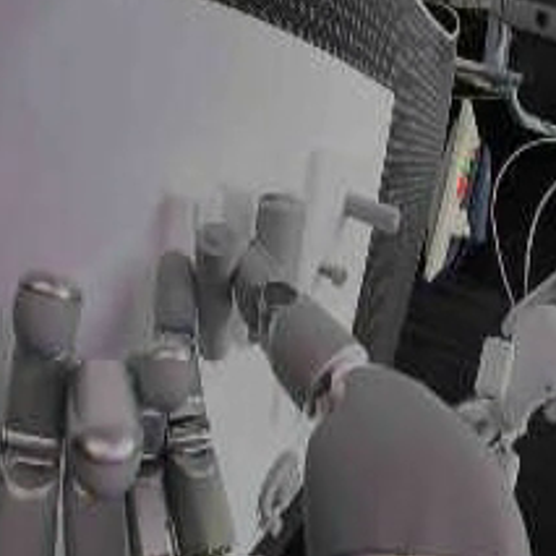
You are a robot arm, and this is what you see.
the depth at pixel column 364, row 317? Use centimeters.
approximately 41.5 cm

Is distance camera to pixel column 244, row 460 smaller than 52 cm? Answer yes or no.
yes

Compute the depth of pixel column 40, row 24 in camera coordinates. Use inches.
approximately 3.1 in

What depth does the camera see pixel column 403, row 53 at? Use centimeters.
approximately 33.4 cm

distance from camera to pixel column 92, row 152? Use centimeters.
approximately 10.5 cm

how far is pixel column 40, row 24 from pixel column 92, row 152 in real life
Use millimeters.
approximately 38 mm

